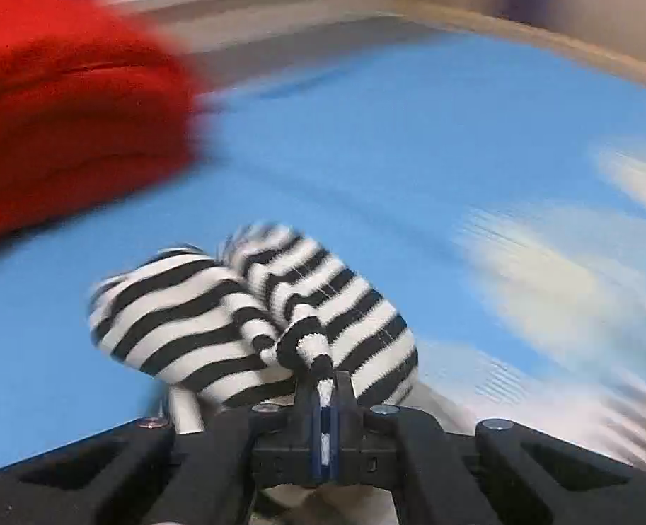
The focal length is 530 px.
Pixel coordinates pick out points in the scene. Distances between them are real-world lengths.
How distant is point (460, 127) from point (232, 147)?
0.296 meters

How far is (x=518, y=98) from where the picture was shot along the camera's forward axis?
762mm

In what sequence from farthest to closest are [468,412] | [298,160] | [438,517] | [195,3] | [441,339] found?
[195,3] > [298,160] > [441,339] > [468,412] > [438,517]

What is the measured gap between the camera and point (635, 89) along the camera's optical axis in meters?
0.821

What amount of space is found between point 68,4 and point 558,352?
0.512 m

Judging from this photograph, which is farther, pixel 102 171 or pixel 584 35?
pixel 584 35

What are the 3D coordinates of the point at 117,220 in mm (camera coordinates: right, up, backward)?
(-206, 42, -497)

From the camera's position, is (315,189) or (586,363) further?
(315,189)

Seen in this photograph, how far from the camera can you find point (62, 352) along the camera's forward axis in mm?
355

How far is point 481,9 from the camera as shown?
1.308 metres

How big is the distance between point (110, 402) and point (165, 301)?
0.195 meters

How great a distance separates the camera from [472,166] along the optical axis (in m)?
0.573

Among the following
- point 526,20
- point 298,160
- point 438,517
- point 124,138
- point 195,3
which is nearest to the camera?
point 438,517

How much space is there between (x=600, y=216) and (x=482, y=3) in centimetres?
106.6

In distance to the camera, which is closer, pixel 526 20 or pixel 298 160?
pixel 298 160

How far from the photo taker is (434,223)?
0.480 metres

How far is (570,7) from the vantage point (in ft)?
4.056

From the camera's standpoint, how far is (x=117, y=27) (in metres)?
0.418

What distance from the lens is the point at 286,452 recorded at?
0.321 ft

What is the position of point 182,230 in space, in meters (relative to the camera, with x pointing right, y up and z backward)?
(-0.131, 0.030, -0.481)

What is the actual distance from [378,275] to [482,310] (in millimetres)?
89

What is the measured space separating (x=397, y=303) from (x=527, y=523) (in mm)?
329

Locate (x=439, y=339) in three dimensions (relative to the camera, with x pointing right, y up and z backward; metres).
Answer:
(0.082, -0.055, -0.365)
